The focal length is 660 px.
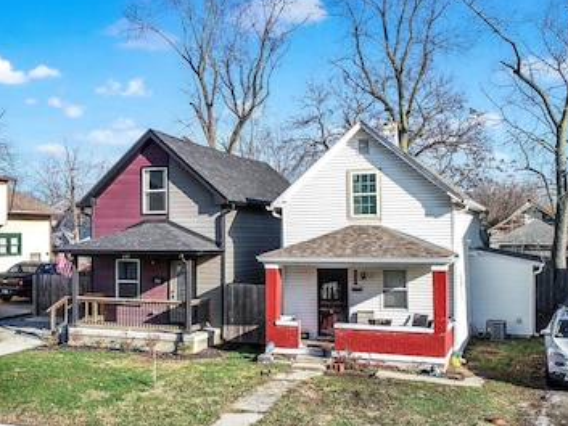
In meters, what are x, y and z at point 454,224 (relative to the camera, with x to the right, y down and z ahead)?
(4.70, 0.33, 19.24)

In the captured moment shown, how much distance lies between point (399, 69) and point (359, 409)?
2833cm

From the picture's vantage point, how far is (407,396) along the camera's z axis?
14252 mm

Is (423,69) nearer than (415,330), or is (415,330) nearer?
(415,330)

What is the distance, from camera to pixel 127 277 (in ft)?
72.0

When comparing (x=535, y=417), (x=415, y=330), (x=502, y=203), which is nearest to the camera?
(x=535, y=417)

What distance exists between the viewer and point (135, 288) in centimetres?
2178

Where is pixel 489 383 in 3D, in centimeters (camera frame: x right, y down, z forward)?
(471, 395, 1592)

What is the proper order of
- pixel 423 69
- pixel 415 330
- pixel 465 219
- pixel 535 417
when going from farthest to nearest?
pixel 423 69 → pixel 465 219 → pixel 415 330 → pixel 535 417

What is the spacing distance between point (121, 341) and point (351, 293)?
7.02 m

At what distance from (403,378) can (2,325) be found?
1446 cm

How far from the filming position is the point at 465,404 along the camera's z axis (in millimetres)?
13694

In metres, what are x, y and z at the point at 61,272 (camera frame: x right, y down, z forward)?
(-10.30, 2.76, 29.79)

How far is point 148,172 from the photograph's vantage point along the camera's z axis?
22116 mm

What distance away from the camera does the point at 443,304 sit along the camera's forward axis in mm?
17203

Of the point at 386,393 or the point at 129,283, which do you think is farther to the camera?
the point at 129,283

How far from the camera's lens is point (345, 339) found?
1756 cm

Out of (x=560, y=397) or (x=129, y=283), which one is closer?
(x=560, y=397)

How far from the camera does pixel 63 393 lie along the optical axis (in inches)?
542

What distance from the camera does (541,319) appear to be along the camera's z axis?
88.0ft

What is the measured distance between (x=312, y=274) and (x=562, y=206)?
664 inches

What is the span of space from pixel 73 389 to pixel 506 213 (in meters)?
66.6

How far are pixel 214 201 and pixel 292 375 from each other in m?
6.82
